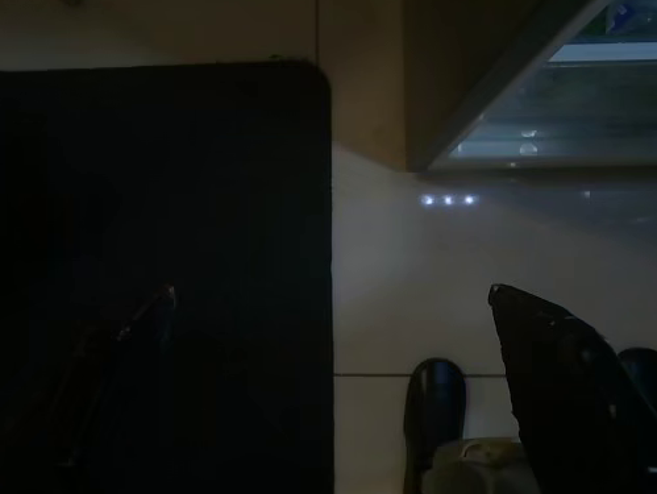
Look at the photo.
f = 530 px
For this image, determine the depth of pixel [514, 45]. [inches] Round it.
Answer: Approx. 12 inches
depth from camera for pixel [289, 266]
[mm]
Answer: Approx. 663 millimeters
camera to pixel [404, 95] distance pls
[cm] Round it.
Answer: Approx. 68 centimeters
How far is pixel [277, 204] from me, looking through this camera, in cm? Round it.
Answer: Approx. 67 centimeters
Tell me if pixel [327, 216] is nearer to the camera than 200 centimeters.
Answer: Yes
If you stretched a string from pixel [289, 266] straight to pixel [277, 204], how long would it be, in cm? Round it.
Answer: Approx. 8 centimeters
